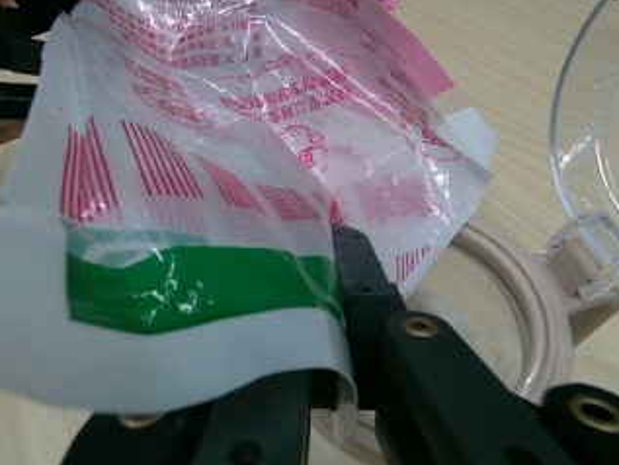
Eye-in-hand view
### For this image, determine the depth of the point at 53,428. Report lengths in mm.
The depth is 184 mm.

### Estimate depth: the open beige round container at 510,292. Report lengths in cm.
Roughly 12.7 cm.

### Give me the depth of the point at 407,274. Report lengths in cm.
Somewhere near 11.7 cm.

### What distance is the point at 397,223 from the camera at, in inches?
4.8 in from the camera.

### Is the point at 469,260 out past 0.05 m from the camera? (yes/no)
yes

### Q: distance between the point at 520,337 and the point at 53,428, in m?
Just about 0.195 m.

